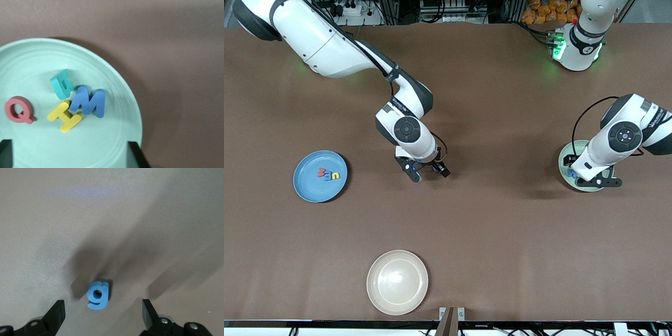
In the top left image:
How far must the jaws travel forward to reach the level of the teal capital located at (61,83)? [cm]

3.8

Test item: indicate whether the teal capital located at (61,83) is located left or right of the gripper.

left

